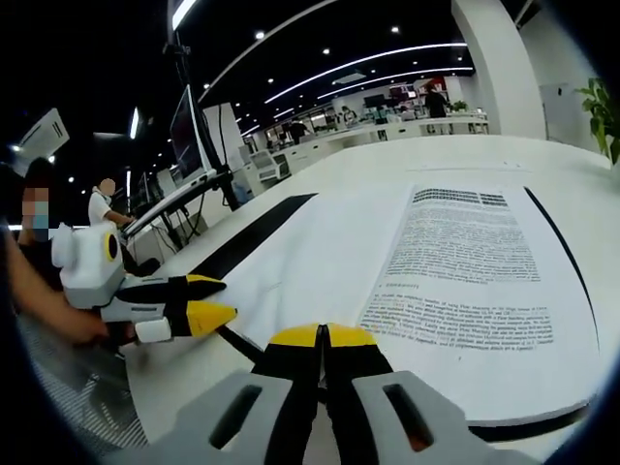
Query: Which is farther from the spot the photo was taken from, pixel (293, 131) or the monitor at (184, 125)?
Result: pixel (293, 131)
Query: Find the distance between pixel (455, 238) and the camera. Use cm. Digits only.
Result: 14.9
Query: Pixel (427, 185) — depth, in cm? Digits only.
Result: 26.2
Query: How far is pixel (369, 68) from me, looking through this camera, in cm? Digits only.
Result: 438.4
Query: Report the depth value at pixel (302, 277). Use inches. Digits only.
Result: 7.2
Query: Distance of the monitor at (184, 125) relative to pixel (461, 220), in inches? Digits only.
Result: 24.9
